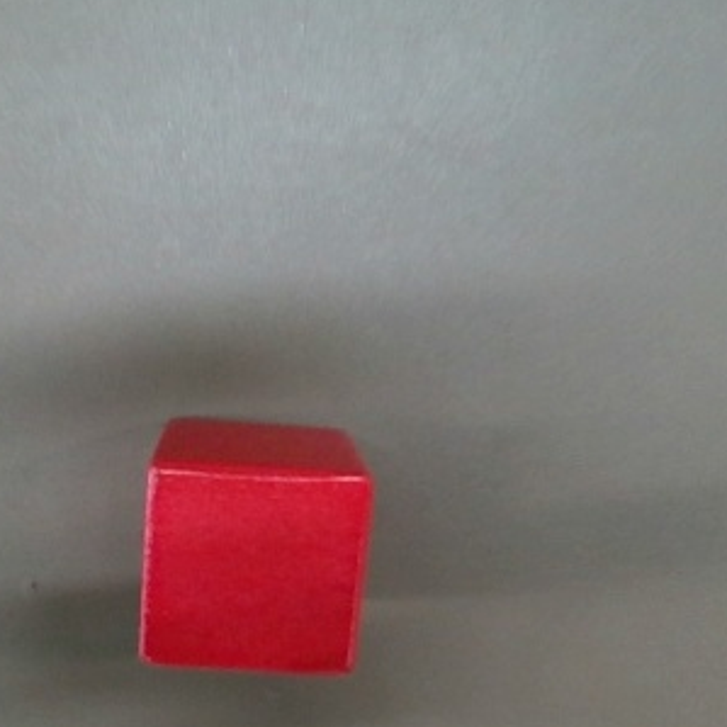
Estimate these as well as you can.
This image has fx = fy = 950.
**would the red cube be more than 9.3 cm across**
No.

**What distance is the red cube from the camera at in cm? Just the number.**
21.2

